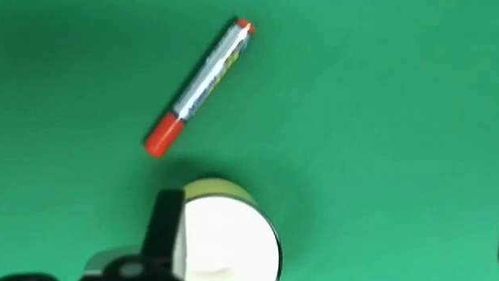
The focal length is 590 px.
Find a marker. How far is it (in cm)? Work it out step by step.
Position in the image: (200, 86)
Endpoints: (149, 153), (248, 22)
Apparent span = √((248 − 149)² + (153 − 22)²) = 164 px
True span ≈ 12.9 cm
Depth = focal length × true span ÷ apparent span = 590 × 12.9 ÷ 164 = 46.4 cm
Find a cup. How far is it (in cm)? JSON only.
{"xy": [230, 248], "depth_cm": 40.8}
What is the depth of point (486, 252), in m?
0.517
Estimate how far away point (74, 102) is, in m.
0.469
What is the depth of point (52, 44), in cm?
46.1
